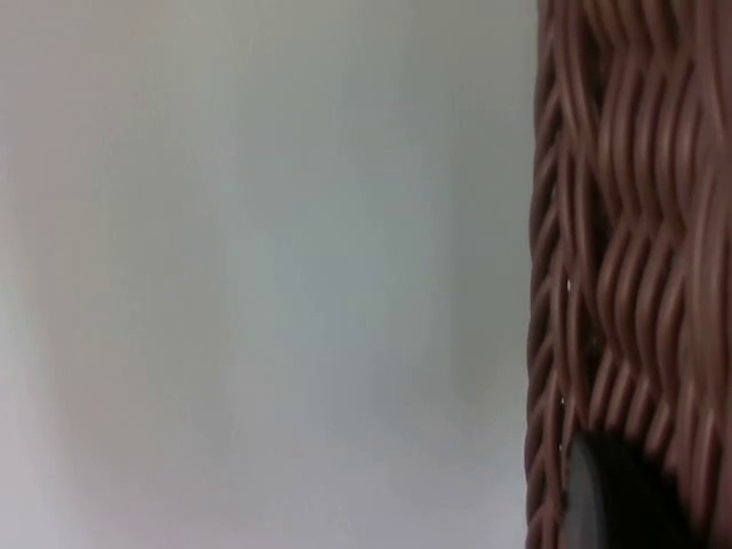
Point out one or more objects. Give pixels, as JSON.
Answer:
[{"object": "wicker wall", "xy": [629, 252]}]

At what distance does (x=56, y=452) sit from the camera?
0.622 feet

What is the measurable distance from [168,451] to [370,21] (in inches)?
5.24

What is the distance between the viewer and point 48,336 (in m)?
0.183

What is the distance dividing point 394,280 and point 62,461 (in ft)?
0.342

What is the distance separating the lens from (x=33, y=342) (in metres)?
0.181

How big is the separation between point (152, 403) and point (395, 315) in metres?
0.074

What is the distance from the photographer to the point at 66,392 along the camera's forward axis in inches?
7.37

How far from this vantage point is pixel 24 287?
178mm

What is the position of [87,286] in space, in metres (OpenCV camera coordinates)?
(-0.074, 0.000, 0.186)

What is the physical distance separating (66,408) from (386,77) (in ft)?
0.409

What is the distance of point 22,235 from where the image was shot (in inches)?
6.97

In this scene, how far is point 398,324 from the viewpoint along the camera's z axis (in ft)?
0.702

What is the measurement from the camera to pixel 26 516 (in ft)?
0.624

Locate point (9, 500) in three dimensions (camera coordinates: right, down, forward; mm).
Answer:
(-96, 57, 188)
